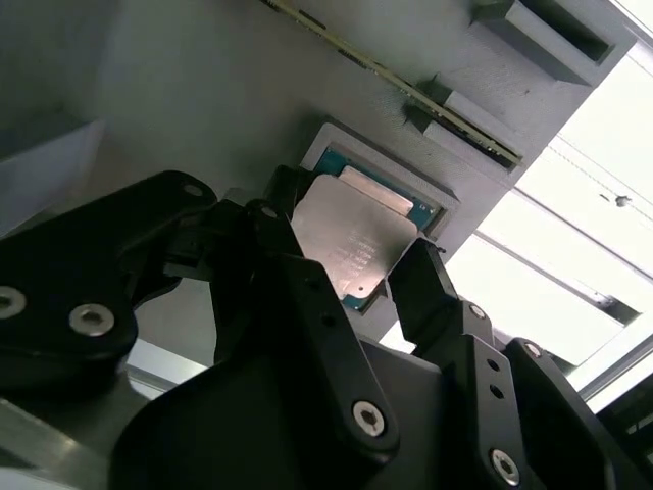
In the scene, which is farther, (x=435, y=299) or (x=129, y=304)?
(x=435, y=299)

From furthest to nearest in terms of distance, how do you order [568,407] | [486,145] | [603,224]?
[603,224], [486,145], [568,407]

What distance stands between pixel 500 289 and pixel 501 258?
0.65 inches

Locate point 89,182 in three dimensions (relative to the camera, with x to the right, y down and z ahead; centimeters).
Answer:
(-9.0, -2.3, 15.4)

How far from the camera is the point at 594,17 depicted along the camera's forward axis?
10.6 centimetres

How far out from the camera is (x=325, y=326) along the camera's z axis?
0.077m

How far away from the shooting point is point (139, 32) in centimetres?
12.9

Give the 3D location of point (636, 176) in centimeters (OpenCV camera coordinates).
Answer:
(12.4, -2.7, 15.9)

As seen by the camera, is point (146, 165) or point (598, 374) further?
point (598, 374)

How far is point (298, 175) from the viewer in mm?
142

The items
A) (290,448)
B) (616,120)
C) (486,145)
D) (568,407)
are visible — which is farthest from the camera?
(616,120)

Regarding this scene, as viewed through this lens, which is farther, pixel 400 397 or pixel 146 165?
pixel 146 165

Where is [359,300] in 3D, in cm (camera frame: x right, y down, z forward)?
(1.4, 2.3, 16.3)

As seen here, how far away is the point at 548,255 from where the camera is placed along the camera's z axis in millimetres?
175

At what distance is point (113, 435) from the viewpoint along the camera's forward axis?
0.184 feet

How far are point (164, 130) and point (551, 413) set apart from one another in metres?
0.146

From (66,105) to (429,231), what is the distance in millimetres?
136

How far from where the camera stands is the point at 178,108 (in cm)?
14.1

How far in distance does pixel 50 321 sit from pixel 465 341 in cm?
8.5

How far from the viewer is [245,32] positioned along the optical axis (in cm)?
12.9

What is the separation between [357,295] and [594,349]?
132 millimetres

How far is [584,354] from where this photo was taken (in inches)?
7.89

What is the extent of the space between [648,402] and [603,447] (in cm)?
164.1
